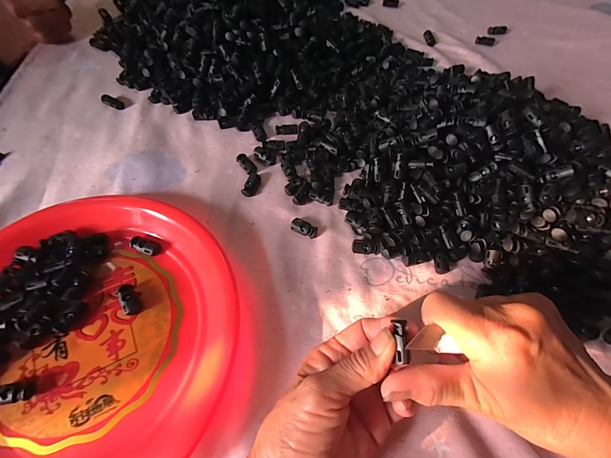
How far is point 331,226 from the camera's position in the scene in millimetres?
300

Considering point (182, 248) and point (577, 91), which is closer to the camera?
point (182, 248)

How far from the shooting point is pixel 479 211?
11.28 inches

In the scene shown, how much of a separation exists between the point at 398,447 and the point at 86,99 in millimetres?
522

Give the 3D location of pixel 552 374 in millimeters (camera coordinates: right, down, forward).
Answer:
(135, 80, 155)

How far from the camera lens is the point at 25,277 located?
253 millimetres

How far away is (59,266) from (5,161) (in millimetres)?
173

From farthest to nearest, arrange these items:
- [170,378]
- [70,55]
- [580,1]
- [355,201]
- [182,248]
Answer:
1. [580,1]
2. [70,55]
3. [355,201]
4. [182,248]
5. [170,378]

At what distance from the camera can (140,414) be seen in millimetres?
215

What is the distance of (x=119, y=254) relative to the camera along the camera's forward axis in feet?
0.902

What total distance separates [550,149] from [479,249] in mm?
120

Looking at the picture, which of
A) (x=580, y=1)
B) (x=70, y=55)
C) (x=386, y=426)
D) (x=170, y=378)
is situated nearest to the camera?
(x=386, y=426)

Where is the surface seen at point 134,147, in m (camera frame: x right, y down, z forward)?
(-0.201, -0.096, 0.330)

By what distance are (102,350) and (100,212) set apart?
5.19 inches

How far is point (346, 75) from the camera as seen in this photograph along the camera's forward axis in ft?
1.293

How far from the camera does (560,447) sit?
0.512ft

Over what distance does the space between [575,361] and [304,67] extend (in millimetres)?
399

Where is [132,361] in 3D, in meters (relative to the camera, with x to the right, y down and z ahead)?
(-0.142, 0.109, 0.231)

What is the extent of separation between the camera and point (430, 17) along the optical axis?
1.570 ft

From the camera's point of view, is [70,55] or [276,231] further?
[70,55]

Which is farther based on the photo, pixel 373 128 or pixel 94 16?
pixel 94 16

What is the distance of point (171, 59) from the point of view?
37.1cm

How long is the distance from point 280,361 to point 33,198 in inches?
12.33
